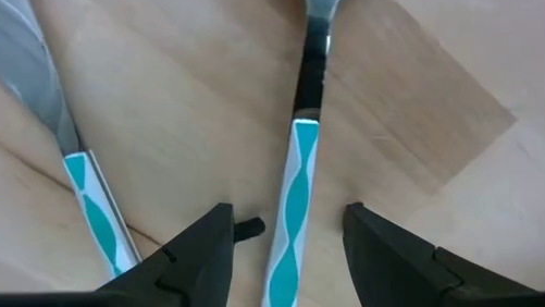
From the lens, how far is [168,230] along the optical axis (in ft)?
0.34

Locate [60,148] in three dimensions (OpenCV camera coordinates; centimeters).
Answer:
(-5.6, -0.1, 9.1)

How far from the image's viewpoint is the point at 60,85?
0.282 feet

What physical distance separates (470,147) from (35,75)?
112 millimetres

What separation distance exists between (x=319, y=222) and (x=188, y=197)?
0.04 meters

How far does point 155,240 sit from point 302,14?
0.248 feet

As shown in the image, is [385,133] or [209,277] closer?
[209,277]

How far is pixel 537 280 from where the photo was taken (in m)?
0.12

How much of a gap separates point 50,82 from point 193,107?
35mm

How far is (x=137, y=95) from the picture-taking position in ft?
0.29

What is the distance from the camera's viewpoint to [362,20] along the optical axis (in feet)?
0.27

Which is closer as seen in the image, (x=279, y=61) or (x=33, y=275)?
(x=279, y=61)

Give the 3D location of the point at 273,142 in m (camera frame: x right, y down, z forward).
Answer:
(0.000, -0.003, 0.093)

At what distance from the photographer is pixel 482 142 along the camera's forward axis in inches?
3.75

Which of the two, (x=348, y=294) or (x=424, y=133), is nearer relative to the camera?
(x=424, y=133)

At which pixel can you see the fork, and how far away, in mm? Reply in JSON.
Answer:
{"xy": [300, 142], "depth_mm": 92}

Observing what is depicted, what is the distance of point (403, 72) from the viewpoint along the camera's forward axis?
8.7 cm

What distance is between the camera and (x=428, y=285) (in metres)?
0.07
